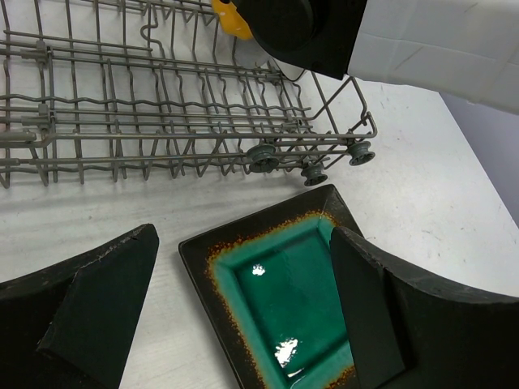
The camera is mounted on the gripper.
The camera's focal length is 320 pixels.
The gripper's remaining advance to be level with the plate near (260, 271) is 0.07 m.
In the photo, the plate near (260, 271) is found to the right of the gripper.
